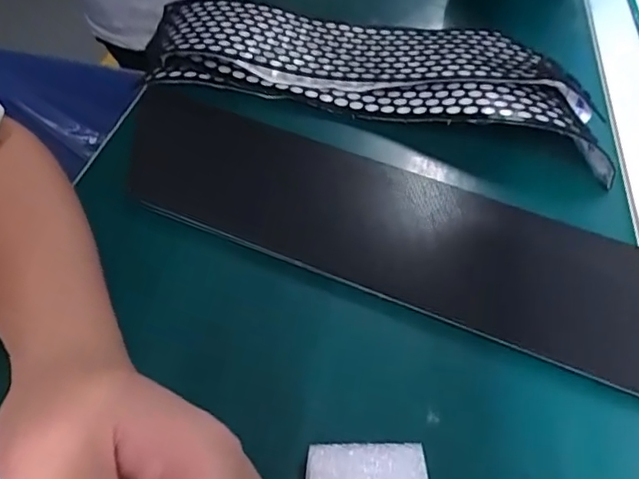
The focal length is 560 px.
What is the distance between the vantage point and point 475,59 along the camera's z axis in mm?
424

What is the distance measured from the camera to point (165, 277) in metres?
0.346

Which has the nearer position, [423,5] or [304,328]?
[304,328]

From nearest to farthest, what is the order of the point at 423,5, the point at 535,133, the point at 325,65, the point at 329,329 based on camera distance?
the point at 329,329 → the point at 535,133 → the point at 325,65 → the point at 423,5

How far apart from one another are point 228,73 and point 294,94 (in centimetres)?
5.3

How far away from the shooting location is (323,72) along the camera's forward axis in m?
0.420

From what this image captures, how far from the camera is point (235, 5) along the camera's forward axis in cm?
45.1

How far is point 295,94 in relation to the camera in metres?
0.413

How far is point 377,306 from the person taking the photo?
1.005 ft

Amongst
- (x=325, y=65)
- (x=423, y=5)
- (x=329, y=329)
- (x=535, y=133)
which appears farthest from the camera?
(x=423, y=5)

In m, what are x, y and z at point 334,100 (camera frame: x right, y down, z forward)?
(0.011, -0.103, 0.414)

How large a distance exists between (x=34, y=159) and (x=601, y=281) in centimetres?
32.4

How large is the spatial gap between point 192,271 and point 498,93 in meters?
0.242

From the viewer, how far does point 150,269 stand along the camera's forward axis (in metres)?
0.349

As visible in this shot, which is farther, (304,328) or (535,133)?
(535,133)

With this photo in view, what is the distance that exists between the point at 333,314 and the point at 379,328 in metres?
0.027

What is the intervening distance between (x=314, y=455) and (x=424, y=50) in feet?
1.074

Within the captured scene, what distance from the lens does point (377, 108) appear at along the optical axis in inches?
16.03

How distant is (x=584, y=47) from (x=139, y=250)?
0.438 meters

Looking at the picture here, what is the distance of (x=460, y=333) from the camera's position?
0.298m

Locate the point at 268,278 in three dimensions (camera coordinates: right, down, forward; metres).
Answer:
(-0.029, 0.022, 0.323)

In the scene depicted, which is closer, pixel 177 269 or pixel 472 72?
pixel 177 269

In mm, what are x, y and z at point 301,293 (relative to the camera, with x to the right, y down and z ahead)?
(-10, 30, 320)
